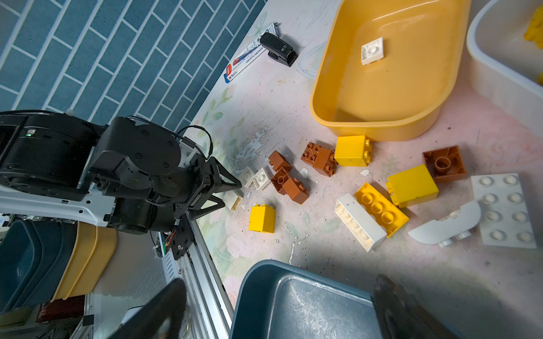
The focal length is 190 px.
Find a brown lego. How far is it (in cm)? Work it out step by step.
Location: (317, 156)
Opposite edges: (304, 151), (335, 166)
Apparent size = sqrt((335 - 304)^2 + (166 - 151)^2) = 34 px
True size: about 5.5 cm
Distance = focal length * true size / apparent size = 190 * 5.5 / 34 = 30.7 cm
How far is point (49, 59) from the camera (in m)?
0.452
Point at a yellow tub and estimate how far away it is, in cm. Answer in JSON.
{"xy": [379, 100], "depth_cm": 29.1}
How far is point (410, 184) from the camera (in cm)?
21.2
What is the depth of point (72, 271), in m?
0.588
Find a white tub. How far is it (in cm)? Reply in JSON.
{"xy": [502, 73], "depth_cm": 16.9}
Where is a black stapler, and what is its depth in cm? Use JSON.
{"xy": [281, 52], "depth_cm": 42.1}
